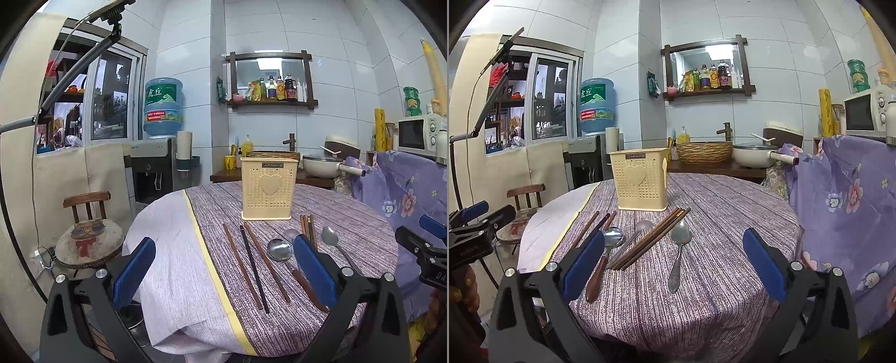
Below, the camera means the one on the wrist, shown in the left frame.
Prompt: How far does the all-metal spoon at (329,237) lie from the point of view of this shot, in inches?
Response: 11.6in

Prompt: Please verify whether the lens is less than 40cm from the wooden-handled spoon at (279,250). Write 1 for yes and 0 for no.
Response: 1

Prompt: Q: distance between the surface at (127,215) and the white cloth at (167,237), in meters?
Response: 0.854m

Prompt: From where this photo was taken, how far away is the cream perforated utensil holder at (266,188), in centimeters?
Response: 40.4cm

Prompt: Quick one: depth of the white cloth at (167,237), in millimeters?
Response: 344mm

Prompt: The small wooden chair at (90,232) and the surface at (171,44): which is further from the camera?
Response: the surface at (171,44)

